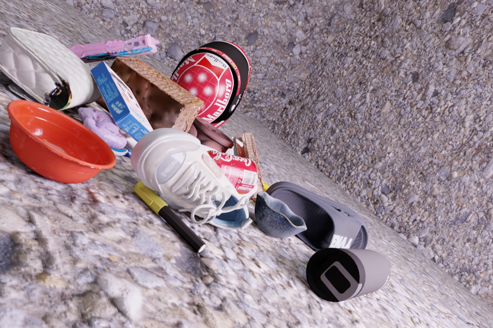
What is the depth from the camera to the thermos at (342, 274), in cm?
74.6
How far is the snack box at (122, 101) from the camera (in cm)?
74.1
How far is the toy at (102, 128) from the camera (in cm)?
67.6
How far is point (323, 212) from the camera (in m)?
0.866
